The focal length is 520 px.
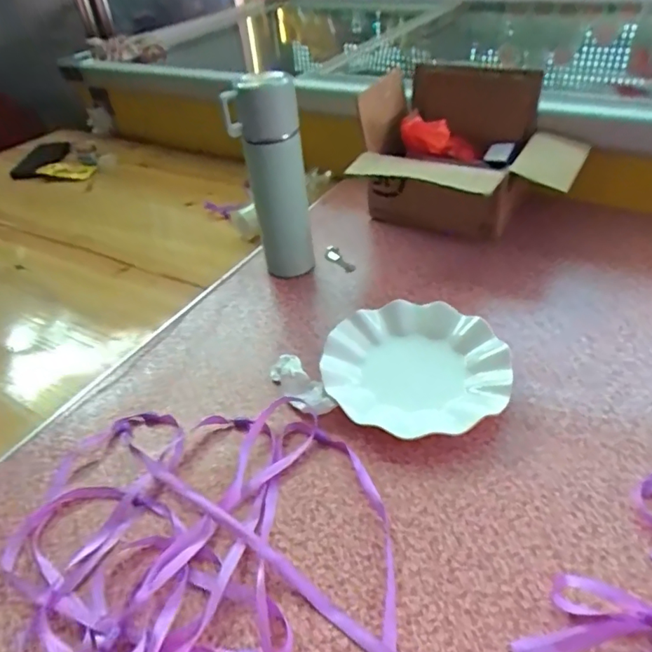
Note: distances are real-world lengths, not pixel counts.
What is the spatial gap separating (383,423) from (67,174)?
995mm

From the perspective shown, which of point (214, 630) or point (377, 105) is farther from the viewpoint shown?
point (377, 105)

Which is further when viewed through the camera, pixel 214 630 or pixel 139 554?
pixel 139 554

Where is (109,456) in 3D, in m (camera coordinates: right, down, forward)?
(-0.205, 0.124, 0.490)

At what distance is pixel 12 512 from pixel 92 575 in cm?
10.8

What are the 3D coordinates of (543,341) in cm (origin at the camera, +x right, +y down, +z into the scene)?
(23.4, 1.6, 55.6)

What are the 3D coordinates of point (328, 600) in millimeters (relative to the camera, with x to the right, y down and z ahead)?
(2, 198, 374)

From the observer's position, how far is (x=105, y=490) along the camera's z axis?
45.5 cm

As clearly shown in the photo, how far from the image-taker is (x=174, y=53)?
1.216m

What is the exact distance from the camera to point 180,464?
476 millimetres

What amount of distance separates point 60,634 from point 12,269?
0.654 metres

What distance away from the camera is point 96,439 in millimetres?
510

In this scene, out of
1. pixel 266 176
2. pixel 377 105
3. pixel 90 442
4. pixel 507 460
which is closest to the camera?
pixel 507 460

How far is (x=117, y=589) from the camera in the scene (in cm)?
39.3

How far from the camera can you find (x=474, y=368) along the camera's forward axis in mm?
529

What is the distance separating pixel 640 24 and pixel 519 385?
1690 mm

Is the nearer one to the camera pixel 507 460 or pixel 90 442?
pixel 507 460

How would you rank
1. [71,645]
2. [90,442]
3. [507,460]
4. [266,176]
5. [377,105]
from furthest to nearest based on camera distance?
[377,105]
[266,176]
[90,442]
[507,460]
[71,645]

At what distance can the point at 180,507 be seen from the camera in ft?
1.468

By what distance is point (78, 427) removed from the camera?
525 mm

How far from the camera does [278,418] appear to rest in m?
0.502

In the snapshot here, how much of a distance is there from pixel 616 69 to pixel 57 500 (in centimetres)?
214.2

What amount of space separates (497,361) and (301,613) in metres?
0.291
